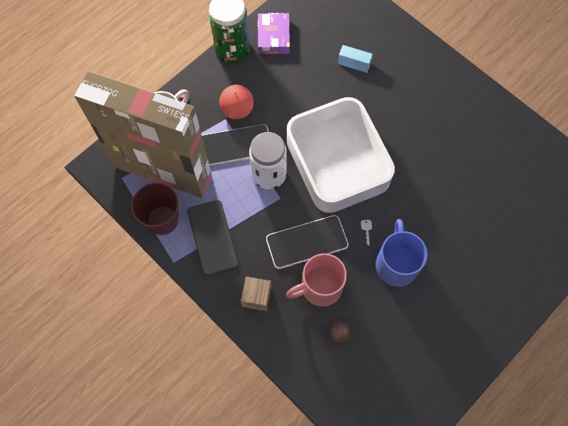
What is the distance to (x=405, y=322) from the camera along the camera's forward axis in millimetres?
1301

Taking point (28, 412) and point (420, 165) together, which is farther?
point (28, 412)

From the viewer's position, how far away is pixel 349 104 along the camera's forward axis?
142.3cm

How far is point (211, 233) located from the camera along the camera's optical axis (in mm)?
1355

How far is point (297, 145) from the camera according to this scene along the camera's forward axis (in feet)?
4.699

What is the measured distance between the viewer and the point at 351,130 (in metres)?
1.445

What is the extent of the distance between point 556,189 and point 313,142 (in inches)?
20.54

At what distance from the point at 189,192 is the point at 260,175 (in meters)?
0.159

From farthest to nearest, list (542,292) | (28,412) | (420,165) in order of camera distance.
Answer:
(28,412)
(420,165)
(542,292)

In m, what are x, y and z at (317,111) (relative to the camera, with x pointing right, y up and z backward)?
(0.071, 0.214, -1.400)

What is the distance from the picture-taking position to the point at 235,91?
1393 mm

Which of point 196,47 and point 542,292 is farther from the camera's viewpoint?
point 196,47

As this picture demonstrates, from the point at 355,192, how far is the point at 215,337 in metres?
0.942

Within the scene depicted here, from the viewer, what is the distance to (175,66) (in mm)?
2436

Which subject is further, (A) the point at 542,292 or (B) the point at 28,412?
(B) the point at 28,412

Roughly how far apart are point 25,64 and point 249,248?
1.527m

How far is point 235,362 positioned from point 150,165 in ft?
3.057

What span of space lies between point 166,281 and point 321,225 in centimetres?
93.3

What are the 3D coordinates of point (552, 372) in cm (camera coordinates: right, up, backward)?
(82.8, -49.1, -205.0)

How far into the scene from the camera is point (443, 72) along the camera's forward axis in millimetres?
1499

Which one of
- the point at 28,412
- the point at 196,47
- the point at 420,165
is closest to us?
the point at 420,165

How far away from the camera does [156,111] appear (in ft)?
3.695

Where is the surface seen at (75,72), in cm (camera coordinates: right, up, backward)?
(-76.0, 51.1, -242.7)
